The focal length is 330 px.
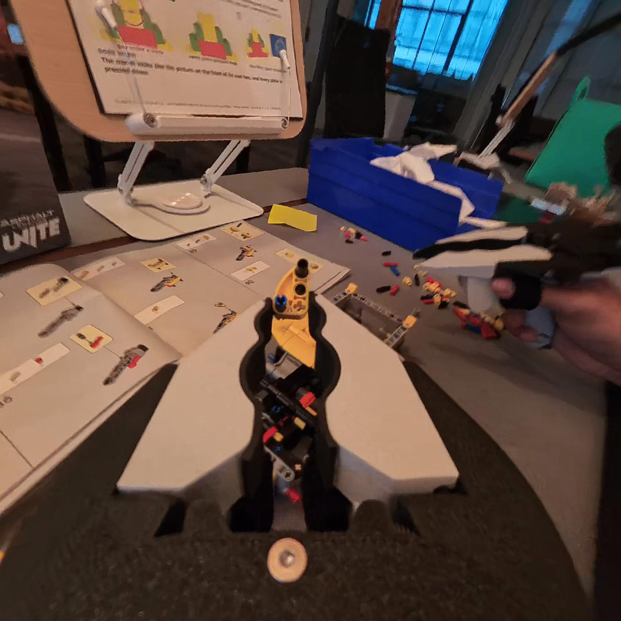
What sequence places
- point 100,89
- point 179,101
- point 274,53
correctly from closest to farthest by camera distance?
point 100,89 < point 179,101 < point 274,53

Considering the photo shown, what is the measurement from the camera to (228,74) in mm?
402

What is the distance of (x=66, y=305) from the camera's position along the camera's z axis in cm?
27.0

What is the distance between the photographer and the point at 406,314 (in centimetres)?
39.5

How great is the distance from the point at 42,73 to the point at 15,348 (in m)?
0.229

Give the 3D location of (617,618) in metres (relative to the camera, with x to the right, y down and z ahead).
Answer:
(0.159, 0.160, 0.170)

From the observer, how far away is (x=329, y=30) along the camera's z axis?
27.48 inches

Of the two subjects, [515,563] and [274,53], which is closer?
[515,563]

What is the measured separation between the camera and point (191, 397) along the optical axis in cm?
8.0

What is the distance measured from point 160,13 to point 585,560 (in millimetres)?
565

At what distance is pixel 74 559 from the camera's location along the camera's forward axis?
0.160 feet

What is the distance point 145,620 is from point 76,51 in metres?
0.408

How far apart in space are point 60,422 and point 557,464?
1.156 ft

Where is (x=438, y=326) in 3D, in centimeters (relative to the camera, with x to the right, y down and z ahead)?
(14.4, 2.1, 38.5)

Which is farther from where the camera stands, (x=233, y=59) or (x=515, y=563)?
(x=233, y=59)

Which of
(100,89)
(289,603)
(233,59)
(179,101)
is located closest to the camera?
(289,603)

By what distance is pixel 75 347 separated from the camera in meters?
0.235

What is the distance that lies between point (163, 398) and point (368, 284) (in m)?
0.374

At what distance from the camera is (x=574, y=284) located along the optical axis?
0.286m

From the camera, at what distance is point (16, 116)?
0.287 meters

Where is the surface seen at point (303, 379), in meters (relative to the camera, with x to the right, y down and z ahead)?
(-0.006, 0.050, 0.232)

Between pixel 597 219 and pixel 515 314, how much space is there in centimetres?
94.9
